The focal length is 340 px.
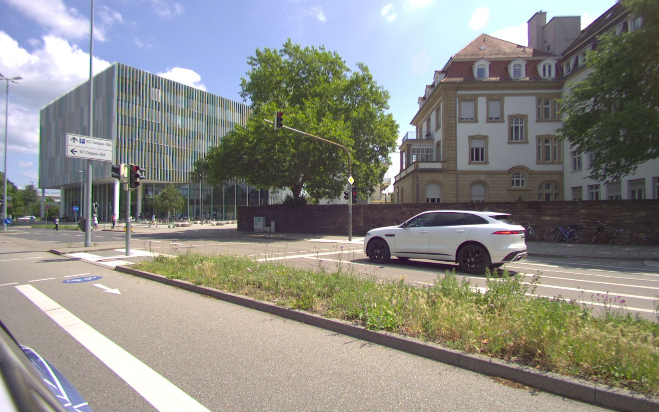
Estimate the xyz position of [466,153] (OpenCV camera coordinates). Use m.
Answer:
(15.07, -5.30, 36.16)

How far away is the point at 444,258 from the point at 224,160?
20.2 meters

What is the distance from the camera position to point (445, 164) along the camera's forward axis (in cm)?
3623

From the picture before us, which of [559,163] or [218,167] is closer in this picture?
[218,167]

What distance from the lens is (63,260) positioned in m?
11.3

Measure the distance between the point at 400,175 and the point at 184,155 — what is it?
47002 mm

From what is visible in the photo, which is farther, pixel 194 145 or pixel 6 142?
pixel 194 145

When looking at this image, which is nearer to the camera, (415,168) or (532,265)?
(532,265)

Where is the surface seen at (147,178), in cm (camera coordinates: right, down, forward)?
(-3369, -494, 6512)

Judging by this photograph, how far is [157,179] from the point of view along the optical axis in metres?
66.4

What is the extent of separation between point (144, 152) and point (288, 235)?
166 ft

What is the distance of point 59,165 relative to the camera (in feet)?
255

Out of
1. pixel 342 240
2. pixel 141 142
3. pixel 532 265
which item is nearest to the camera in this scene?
pixel 532 265

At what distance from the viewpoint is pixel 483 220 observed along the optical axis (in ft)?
29.0

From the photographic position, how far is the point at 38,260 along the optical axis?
1180cm

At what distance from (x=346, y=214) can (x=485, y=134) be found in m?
19.9

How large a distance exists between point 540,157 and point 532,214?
2020cm

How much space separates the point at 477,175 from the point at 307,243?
78.2 feet

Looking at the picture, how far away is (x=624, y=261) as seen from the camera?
1267cm

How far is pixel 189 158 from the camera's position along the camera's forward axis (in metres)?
71.9

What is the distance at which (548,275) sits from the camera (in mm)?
8518

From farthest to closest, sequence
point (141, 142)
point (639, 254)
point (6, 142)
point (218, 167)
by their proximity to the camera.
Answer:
point (141, 142) > point (6, 142) > point (218, 167) > point (639, 254)

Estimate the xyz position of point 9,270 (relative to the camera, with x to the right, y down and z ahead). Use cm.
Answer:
(-878, 176, 953)
